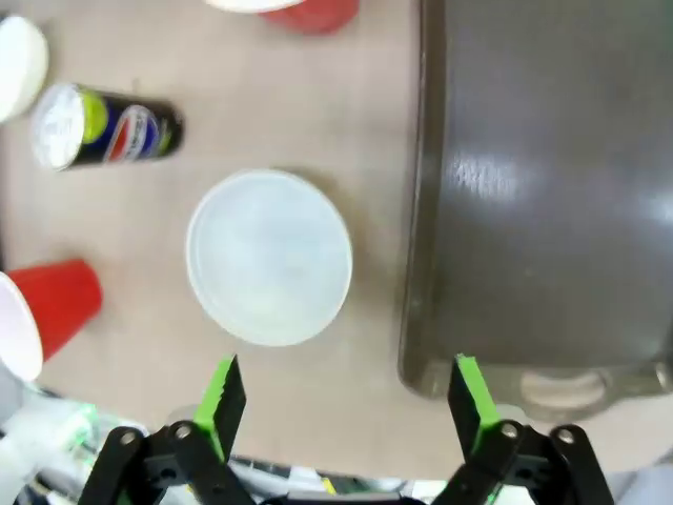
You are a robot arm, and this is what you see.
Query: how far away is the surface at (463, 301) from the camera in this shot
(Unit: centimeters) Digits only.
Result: 27.2
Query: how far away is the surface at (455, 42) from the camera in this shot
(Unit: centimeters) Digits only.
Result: 22.4
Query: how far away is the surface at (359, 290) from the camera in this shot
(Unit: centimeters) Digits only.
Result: 28.6
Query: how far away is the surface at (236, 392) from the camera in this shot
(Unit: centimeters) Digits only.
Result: 12.3
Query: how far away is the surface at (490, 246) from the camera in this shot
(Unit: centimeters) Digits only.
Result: 25.8
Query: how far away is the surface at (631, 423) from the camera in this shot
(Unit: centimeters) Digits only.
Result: 28.0
